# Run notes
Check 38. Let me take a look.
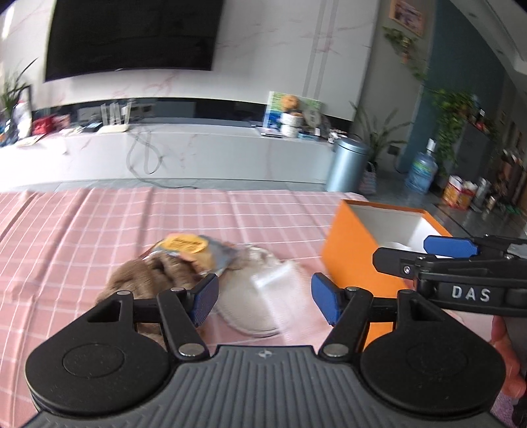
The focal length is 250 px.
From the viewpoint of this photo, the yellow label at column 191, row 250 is 12.8 inches away.
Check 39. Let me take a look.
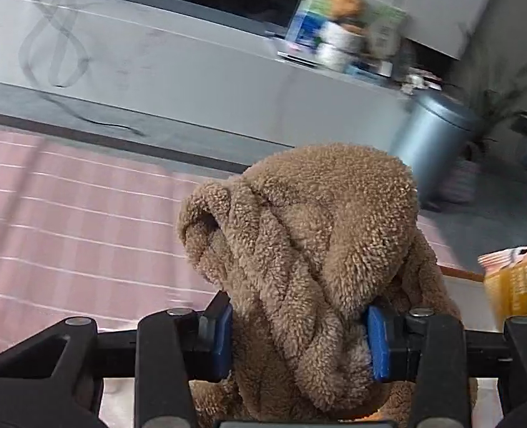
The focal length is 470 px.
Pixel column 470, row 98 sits 75.4 inches from the camera.
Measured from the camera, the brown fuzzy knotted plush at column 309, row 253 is 5.1 inches away.
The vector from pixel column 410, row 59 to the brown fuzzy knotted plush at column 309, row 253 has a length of 72.2 inches.
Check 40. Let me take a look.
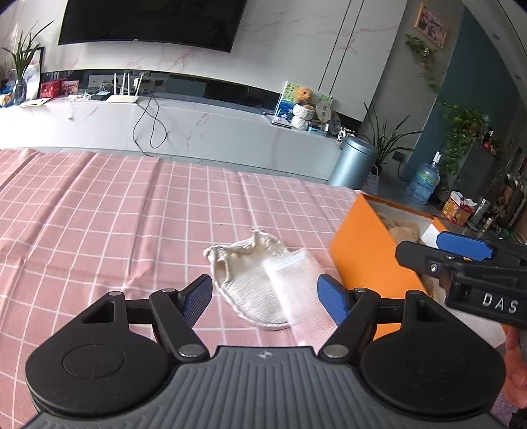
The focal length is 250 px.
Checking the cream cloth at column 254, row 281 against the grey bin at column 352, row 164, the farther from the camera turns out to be the grey bin.
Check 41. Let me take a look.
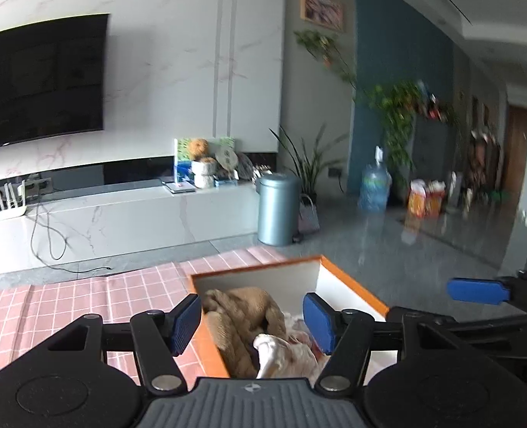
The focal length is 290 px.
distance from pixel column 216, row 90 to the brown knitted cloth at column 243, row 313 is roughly 65.4 inches
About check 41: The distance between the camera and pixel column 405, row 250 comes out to 67.5 inches.
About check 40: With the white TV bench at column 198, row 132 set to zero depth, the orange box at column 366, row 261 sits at -41.5 inches.
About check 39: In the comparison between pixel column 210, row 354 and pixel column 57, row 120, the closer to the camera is pixel column 210, row 354.
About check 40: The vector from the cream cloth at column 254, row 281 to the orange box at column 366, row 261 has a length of 6.0 inches.
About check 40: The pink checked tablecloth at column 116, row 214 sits 13.1 inches from the camera.
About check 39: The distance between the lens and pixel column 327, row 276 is 4.9 inches.
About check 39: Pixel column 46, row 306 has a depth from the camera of 14.4 inches.
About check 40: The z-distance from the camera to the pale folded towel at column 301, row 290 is 11.1 inches.
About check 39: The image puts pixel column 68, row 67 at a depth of 53.6 inches.
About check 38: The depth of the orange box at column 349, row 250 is 13.3 inches.
